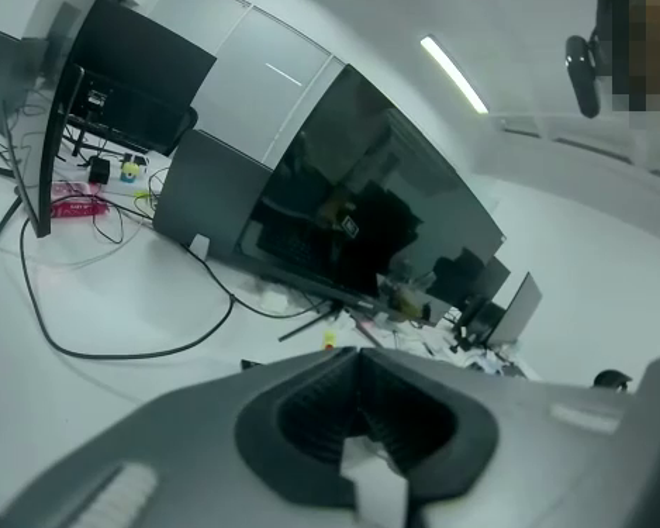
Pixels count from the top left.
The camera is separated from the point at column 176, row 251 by 432 millimetres.
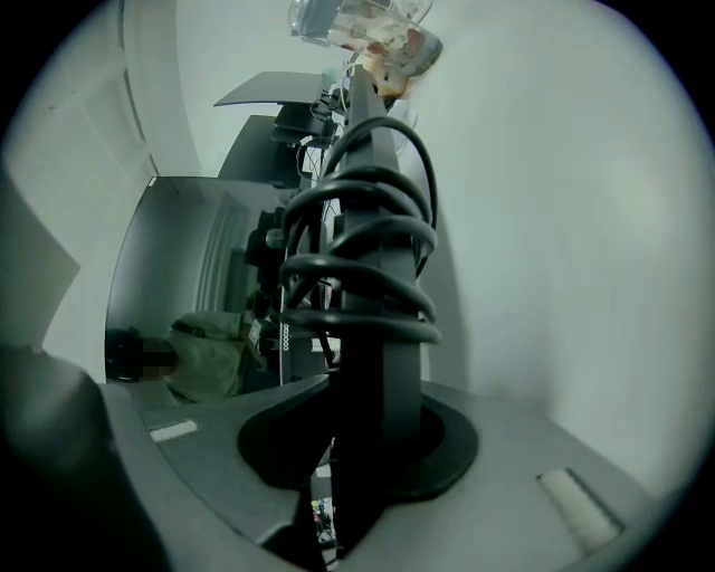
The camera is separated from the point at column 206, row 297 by 214 millimetres.
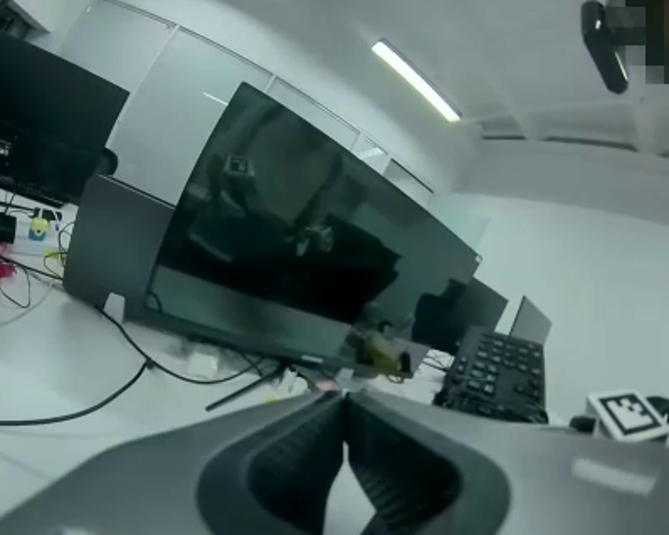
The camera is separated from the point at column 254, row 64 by 2242 millimetres.
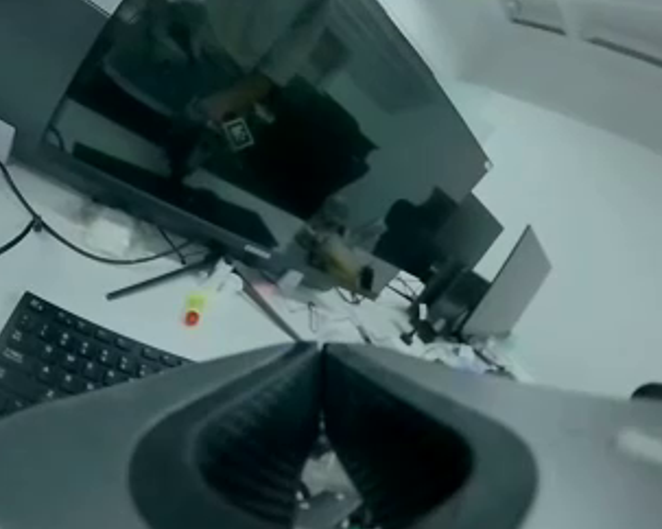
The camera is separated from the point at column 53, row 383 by 222 millimetres.
